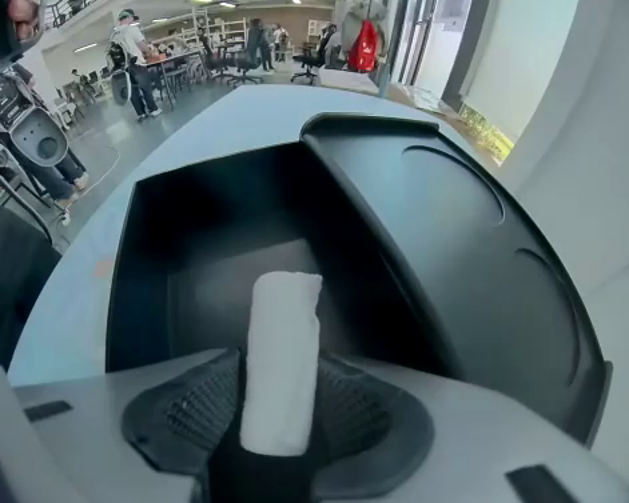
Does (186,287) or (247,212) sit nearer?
(186,287)

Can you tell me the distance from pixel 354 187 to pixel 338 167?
0.018 meters

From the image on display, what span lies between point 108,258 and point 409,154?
10.43 inches

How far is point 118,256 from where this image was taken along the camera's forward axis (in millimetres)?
74

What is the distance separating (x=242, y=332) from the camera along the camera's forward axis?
0.119m

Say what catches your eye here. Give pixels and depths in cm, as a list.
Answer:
- white roll (281, 360): 8.6 cm

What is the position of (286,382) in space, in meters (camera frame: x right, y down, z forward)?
(-0.011, 0.061, 0.082)

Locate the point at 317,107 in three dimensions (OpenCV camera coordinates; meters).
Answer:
(0.015, -0.299, 0.371)

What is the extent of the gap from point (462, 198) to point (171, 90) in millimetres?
4095

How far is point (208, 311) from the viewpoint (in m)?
0.122

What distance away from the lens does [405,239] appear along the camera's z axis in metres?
0.090

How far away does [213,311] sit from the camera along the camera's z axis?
0.403 feet

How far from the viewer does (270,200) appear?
0.166 meters

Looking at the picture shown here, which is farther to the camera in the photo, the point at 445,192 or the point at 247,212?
the point at 247,212

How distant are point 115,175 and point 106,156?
56.4 cm

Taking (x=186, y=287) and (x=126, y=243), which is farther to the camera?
(x=186, y=287)

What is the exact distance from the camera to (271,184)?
15.6 cm

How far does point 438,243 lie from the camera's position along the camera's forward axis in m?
0.092
